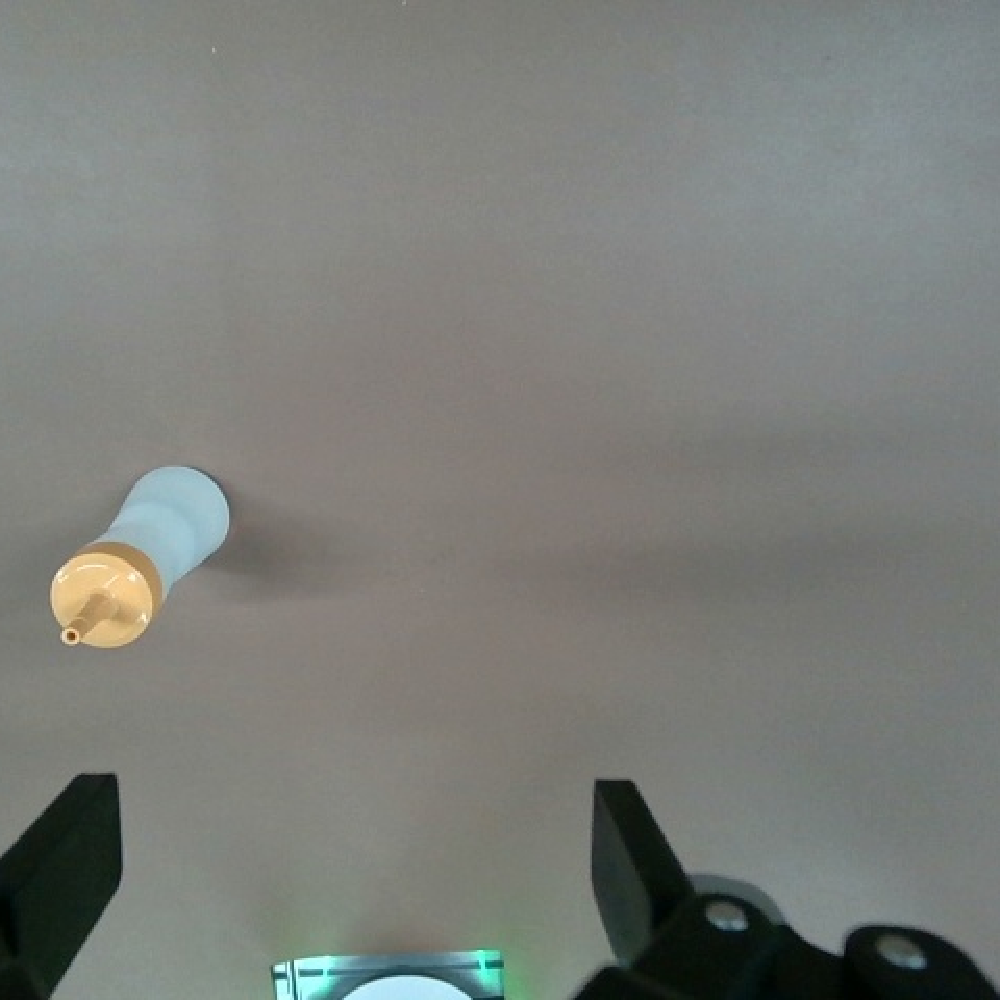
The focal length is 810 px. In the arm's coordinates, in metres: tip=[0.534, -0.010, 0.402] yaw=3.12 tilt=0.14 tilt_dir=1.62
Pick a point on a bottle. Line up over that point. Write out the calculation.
Bottle: at (151, 551)
Going straight down, the gripper lands at: (387, 444)
Error right in the image ≈ -0.126 m
Error up in the image ≈ -0.033 m
Image right, in the arm's axes = (cos(yaw), sin(yaw)) = (cos(3.12), sin(3.12)) = (-1.000, 0.022)
Image up, in the arm's axes = (-sin(yaw), cos(yaw)) = (-0.022, -1.000)
Move = error right · image right + error up · image up = -0.126 · (-1.000, 0.022) + (-0.033) · (-0.022, -1.000) = (0.127, 0.030) m
Target = tip + move = (0.534, -0.010) + (0.127, 0.030) = (0.661, 0.020) m
Distance to move = √(0.127² + 0.030²) = 0.130 m
Lined up to begin with (within 0.02 m)? 0.130 ≥ 0.02, so no
